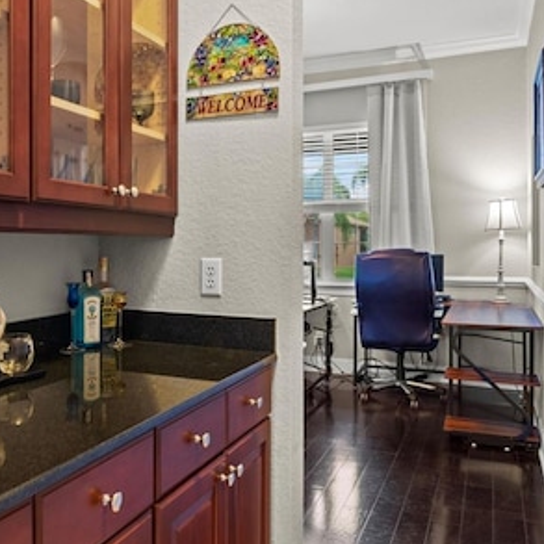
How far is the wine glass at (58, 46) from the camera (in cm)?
140.4
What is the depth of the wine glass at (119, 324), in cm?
192.5
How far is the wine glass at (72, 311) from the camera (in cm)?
184.5
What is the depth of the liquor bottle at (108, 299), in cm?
188.1
